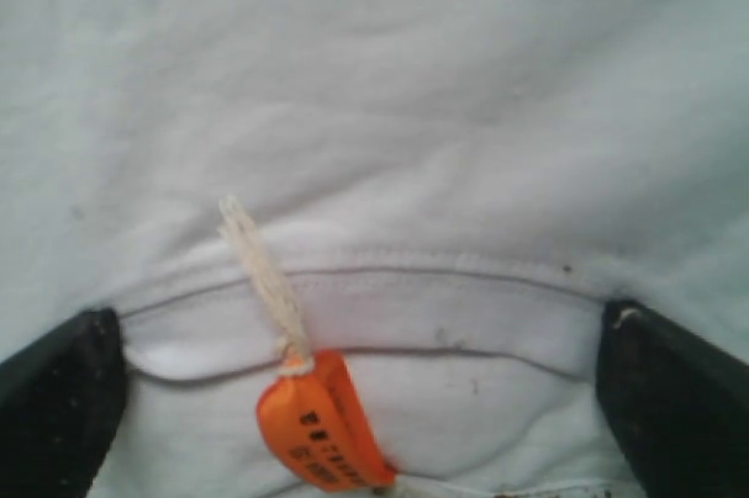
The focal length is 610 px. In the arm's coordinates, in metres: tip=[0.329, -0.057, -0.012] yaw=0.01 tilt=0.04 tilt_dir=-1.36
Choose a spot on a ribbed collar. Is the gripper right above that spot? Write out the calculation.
Ribbed collar: at (391, 305)
Going straight down, the gripper lands at: (360, 351)
Error right in the image ≈ 0.006 m
Error up in the image ≈ 0.008 m
Image right, in the arm's axes = (cos(yaw), sin(yaw)) = (cos(0.01), sin(0.01)) = (1.000, 0.010)
Image up, in the arm's axes = (-sin(yaw), cos(yaw)) = (-0.010, 1.000)
Move = error right * image right + error up * image up = 0.006 * (1.000, 0.010) + 0.008 * (-0.010, 1.000) = (0.006, 0.008) m
Goal = tip + move = (0.329, -0.057) + (0.006, 0.008) = (0.335, -0.049) m
Length of the move = sqrt(0.006^2 + 0.008^2) = 0.010 m
Lined up (within 0.02 m)? 0.010 < 0.02, so yes
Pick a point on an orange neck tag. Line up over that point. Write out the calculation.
Orange neck tag: at (323, 420)
Going straight down, the gripper lands at: (360, 351)
Error right in the image ≈ -0.006 m
Error up in the image ≈ 0.001 m
Image right, in the arm's axes = (cos(yaw), sin(yaw)) = (cos(0.01), sin(0.01)) = (1.000, 0.010)
Image up, in the arm's axes = (-sin(yaw), cos(yaw)) = (-0.010, 1.000)
Move = error right * image right + error up * image up = -0.006 * (1.000, 0.010) + 0.001 * (-0.010, 1.000) = (-0.006, 0.001) m
Goal = tip + move = (0.329, -0.057) + (-0.006, 0.001) = (0.323, -0.056) m
Length of the move = sqrt((-0.006)^2 + 0.001^2) = 0.006 m
Lined up before the move (within 0.02 m)? 0.006 < 0.02, so yes
